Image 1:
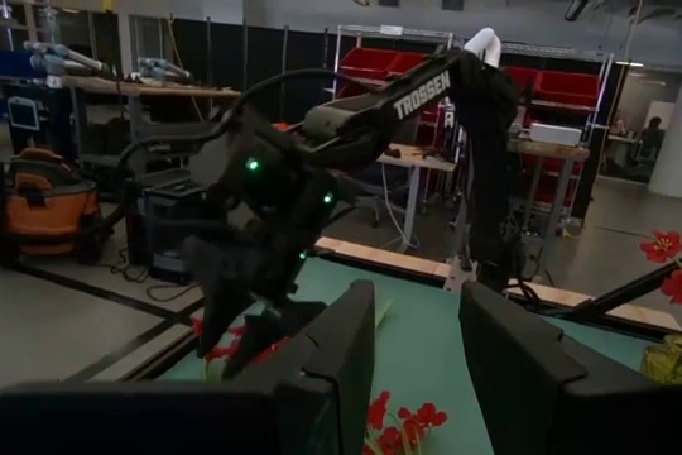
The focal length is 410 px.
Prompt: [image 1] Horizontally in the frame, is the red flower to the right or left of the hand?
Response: Right

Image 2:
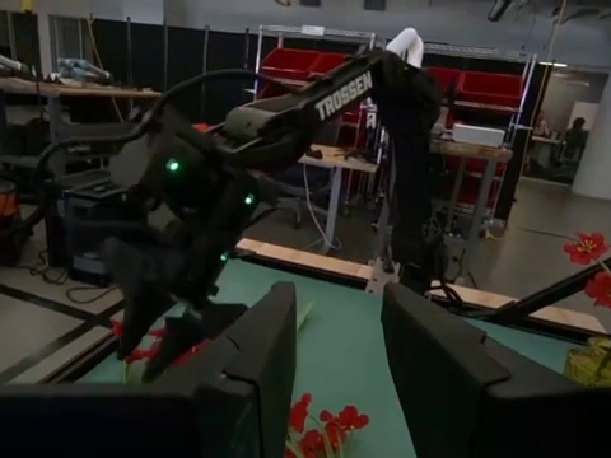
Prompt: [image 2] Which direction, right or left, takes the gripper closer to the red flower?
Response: Right

